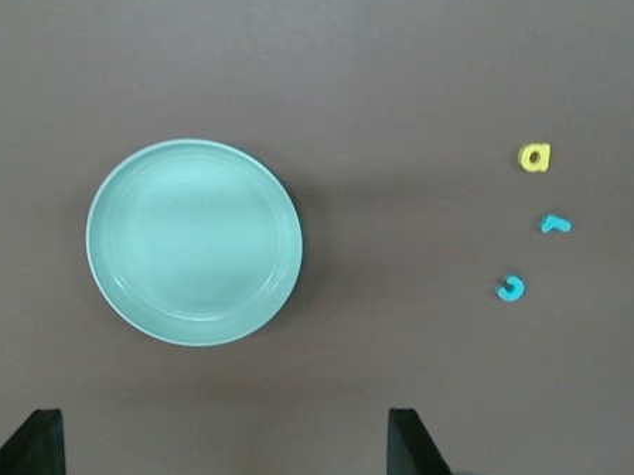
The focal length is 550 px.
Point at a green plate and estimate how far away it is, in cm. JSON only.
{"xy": [193, 225], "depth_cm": 51.7}
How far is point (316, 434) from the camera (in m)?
0.57
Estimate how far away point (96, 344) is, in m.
0.55
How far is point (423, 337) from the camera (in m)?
0.55
